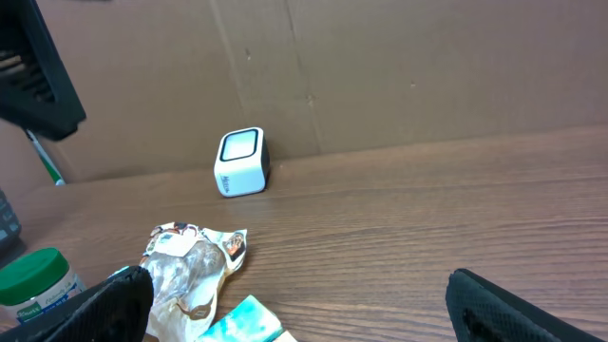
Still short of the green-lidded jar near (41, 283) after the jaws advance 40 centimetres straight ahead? No
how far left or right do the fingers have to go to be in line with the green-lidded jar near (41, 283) 28.1 centimetres to the left
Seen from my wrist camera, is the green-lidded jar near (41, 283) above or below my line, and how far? 17.7 centimetres down
